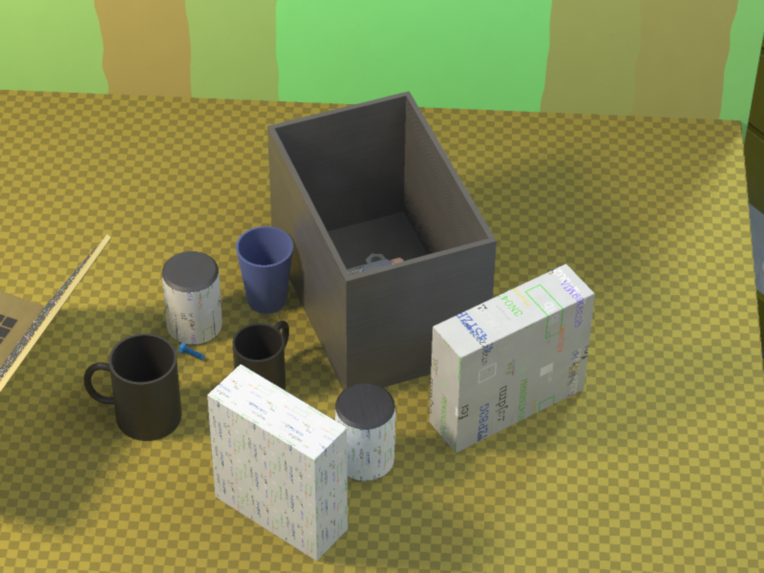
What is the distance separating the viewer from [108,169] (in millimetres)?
3117

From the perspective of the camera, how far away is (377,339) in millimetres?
2766

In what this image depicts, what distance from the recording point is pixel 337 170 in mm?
2954

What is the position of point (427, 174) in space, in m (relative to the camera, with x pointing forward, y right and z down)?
(2.902, 0.060, -0.150)

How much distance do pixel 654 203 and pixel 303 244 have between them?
21.57 inches

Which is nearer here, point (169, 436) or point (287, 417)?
point (287, 417)

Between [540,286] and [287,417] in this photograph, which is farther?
[540,286]

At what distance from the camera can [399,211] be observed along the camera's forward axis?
3.056m

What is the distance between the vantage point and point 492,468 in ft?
9.015

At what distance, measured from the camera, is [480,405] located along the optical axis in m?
2.724

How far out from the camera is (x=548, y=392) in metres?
2.795

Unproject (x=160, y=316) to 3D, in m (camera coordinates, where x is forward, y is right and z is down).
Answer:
(2.922, -0.297, 0.040)

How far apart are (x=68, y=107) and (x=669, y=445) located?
1045mm

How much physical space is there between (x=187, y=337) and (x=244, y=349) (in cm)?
9.5

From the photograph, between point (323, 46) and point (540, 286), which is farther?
point (323, 46)

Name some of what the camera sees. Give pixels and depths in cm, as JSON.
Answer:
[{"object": "mug", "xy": [263, 350], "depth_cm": 283.4}]

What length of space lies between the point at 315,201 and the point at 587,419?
0.491m

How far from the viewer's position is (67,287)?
2701 mm
